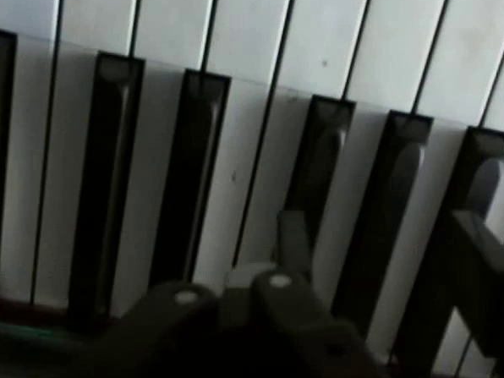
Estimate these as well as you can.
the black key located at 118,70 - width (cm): 1.5
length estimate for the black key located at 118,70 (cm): 10.1
